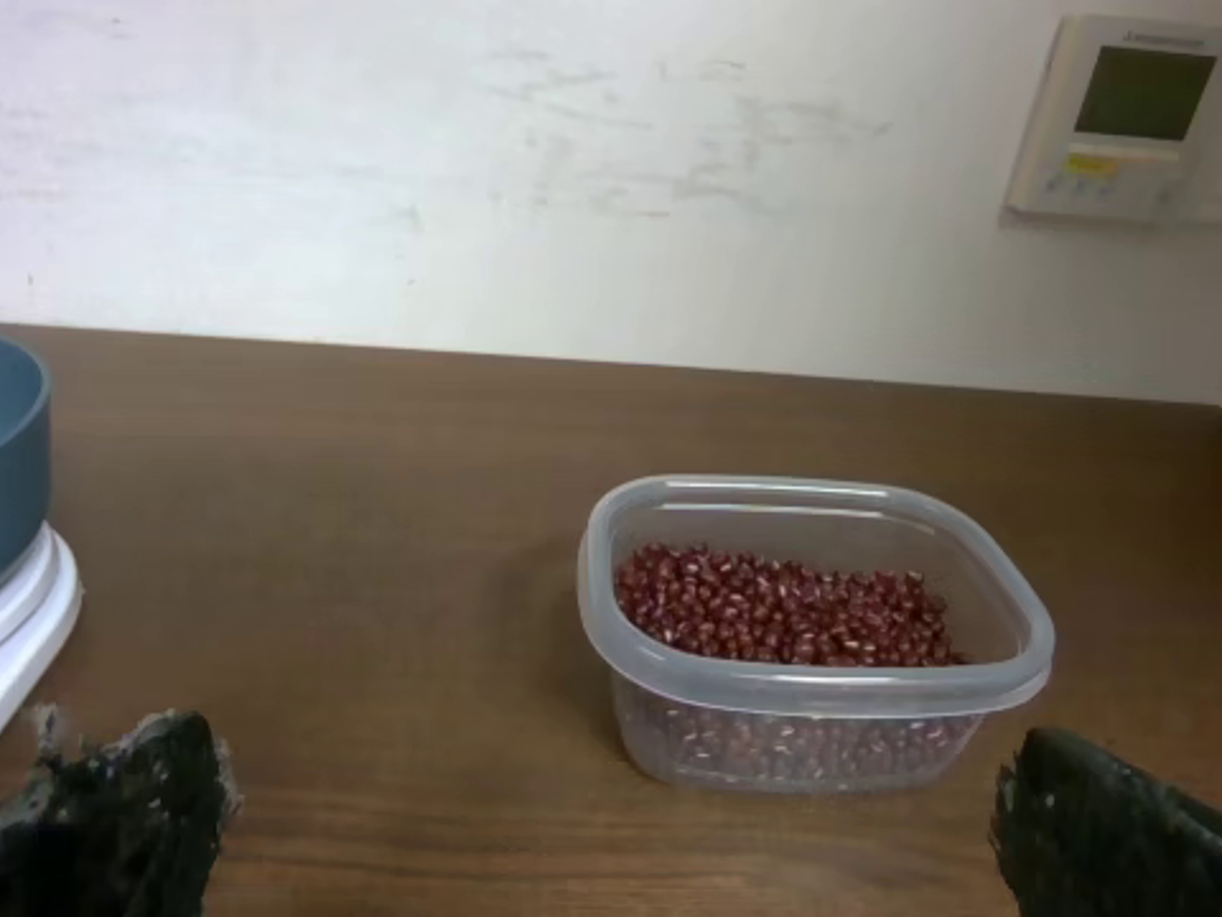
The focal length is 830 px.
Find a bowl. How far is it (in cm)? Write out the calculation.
Pixel: (762, 727)
Opposite edges: (586, 634), (1052, 634)
Size in pixels = 1052 - 586 = 466 px
True size ≈ 15.5 cm
Distance from the camera = focal length × true size / size in pixels = 830 × 15.5 / 466 = 27.6 cm
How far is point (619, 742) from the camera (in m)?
0.313
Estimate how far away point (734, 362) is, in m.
0.642
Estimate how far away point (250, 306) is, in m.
0.595
